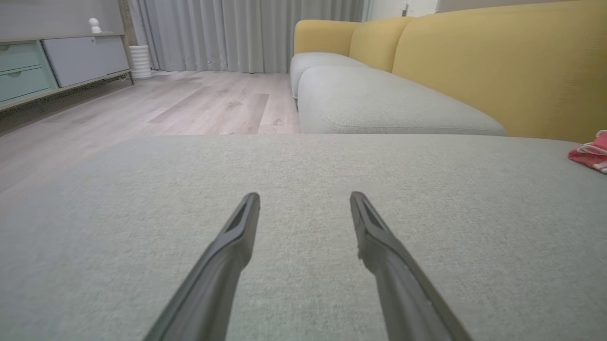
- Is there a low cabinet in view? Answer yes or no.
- Yes
